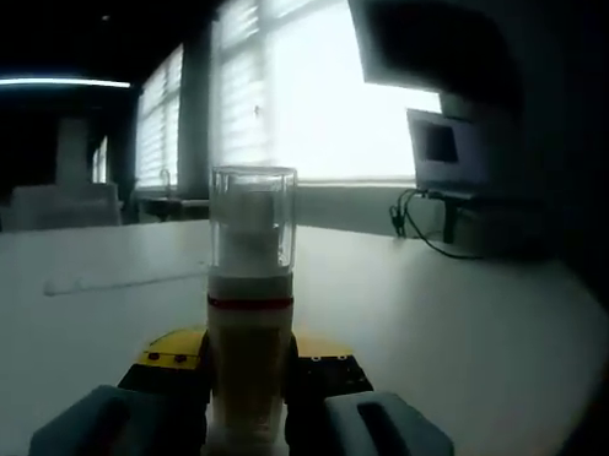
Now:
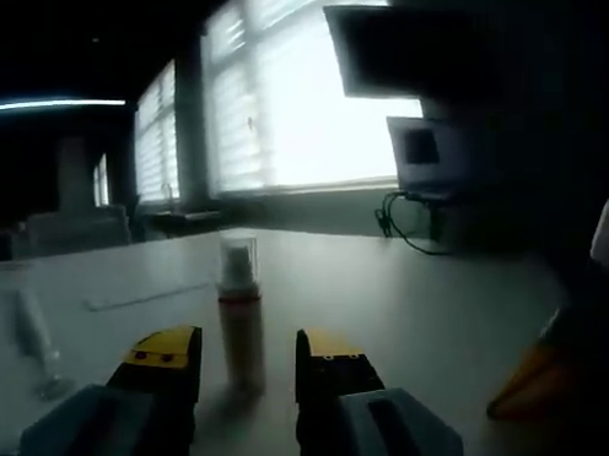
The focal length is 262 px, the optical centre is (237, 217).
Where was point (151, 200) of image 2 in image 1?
[148, 186]
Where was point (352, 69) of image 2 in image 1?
[374, 55]
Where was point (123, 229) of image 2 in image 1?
[113, 210]
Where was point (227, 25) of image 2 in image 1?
[241, 11]
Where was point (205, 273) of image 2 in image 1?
[194, 262]
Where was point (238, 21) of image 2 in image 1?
[253, 7]
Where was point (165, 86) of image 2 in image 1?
[171, 70]
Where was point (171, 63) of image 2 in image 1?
[179, 47]
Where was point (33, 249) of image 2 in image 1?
[20, 224]
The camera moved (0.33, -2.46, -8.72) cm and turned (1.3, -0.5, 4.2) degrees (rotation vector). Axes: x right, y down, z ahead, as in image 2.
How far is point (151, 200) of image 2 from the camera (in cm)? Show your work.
Match in image 1: (148, 186)
Lens distortion: small
Corrected for the turn = (148, 186) rotated by (-1.3, 0.5, -4.2) degrees = (149, 199)
Disparity in x = 149 − 151 = -2 px, too small to triangulate
Depth by eye ≈ 353.3 cm
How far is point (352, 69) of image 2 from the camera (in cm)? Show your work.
Match in image 1: (374, 55)
Lens distortion: too large to triangulate
Depth by eye ≈ 66.0 cm
